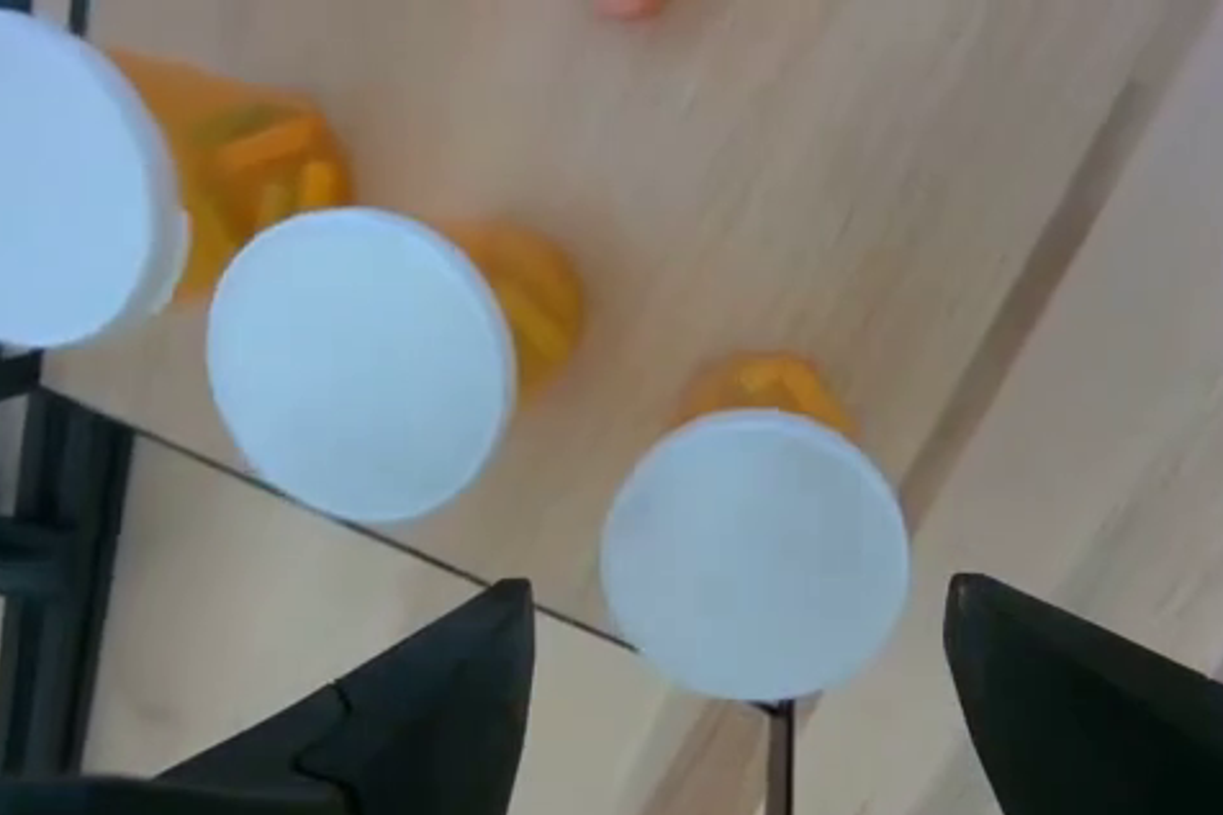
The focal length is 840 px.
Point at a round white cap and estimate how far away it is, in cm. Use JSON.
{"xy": [360, 338], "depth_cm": 11.7}
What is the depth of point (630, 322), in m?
0.180
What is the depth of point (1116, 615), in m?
0.235
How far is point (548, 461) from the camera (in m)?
0.193
